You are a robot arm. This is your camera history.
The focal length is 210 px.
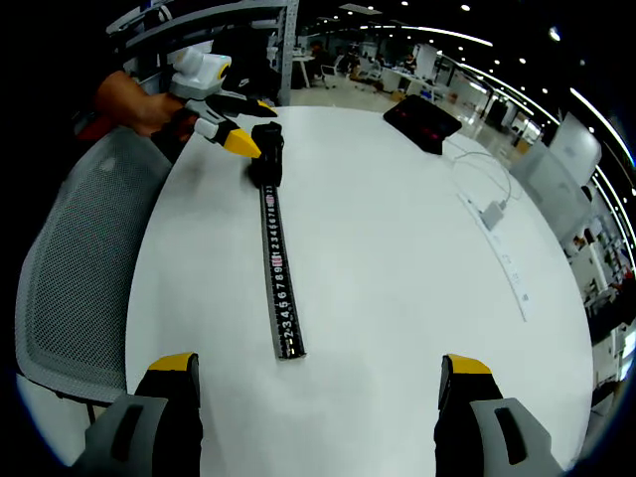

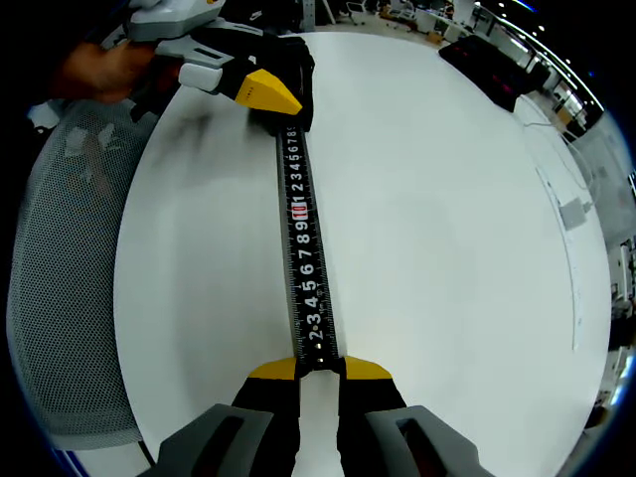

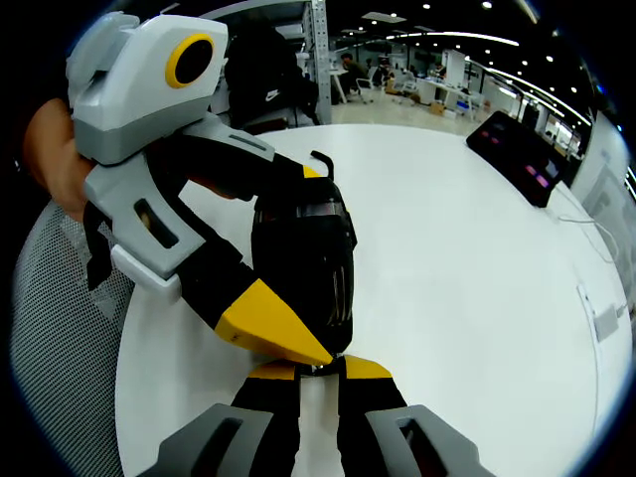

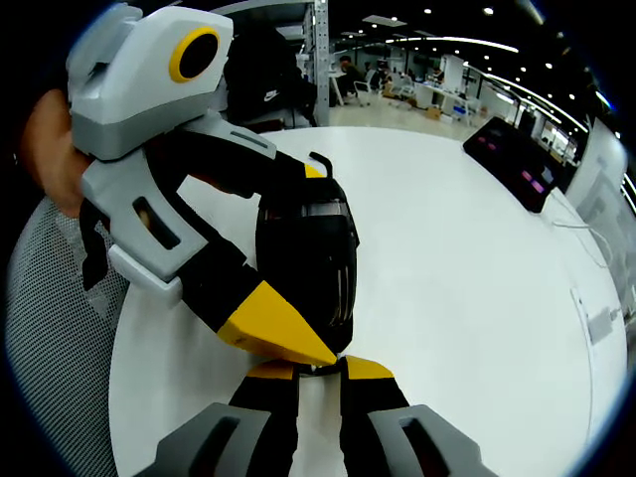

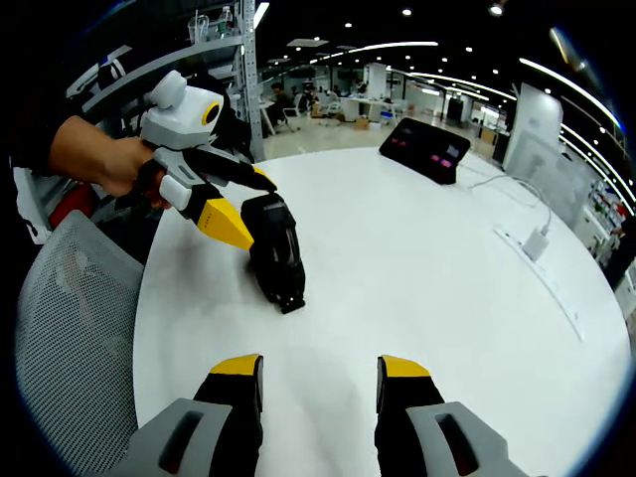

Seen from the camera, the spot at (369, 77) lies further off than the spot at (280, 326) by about 3280 mm.
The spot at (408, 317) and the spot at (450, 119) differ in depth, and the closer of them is the spot at (408, 317).
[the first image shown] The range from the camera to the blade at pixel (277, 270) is 217 mm.
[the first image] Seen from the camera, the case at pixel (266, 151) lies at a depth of 268 mm.
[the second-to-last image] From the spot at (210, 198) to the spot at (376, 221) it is 212 mm.
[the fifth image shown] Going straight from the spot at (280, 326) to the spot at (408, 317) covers 123 mm.
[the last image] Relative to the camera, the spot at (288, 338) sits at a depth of 176 mm.
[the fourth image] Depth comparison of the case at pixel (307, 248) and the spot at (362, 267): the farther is the spot at (362, 267).
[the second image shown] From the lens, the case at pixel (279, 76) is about 122 mm away.
